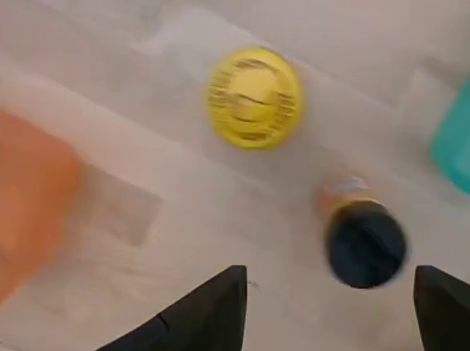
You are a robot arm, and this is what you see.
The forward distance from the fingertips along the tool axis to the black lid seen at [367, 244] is 3.7 inches.
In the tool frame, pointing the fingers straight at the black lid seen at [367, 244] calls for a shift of 1.1 inches right and 1.4 inches down.
